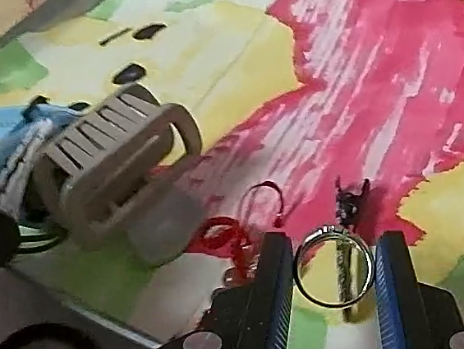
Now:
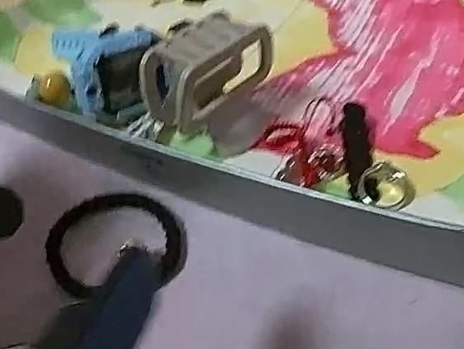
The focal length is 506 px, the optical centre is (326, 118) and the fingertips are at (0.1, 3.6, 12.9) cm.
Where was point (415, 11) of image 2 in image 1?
[399, 15]
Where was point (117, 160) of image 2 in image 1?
[33, 287]
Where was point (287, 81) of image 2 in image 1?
[236, 141]
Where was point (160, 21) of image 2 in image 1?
[105, 69]
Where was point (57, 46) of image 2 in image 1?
out of view
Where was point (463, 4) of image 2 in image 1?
out of view
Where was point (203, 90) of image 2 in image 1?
[111, 193]
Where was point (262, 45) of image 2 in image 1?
[178, 127]
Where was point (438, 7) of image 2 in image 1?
[427, 6]
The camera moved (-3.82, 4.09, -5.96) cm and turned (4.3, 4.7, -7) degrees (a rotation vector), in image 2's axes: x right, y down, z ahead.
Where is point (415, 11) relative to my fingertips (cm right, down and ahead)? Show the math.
In image 1: (399, 15)
Lens distortion: small
Corrected for the turn = (399, 15) rotated by (-4.3, -4.7, 7) degrees = (366, 62)
Shift in y = 62 − 11 = 51 px
Pixels from centre = 62 − 118 = -56 px
Depth = (focal length × move down − pixels from centre × move ahead) ÷ shift = (506 × 4.09 − (-56) × (-5.96)) ÷ 51 = (2069.54 − 333.76) ÷ 51 = 1735.78 ÷ 51 = 34.0 cm
Right of the camera ≈ 6.2 cm
Down from the camera ≈ -7.3 cm
From the fingertips = (right, down, depth) − fingertips = (6.2, -7.3, 34.0) − (0.1, 3.6, 12.9) = (6.1, -10.9, 21.1) cm
Between the fingers? no
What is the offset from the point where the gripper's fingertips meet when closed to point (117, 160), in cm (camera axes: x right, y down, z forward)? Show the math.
In image 1: (33, 287)
Lens distortion: too large to triangulate
Depth by eye ≈ 20.6 cm
Right of the camera ≈ -9.1 cm
Down from the camera ≈ 1.8 cm
From the fingertips = (right, down, depth) − fingertips = (-9.1, 1.8, 20.6) − (0.1, 3.6, 12.9) = (-9.2, -1.8, 7.7) cm
Between the fingers? no
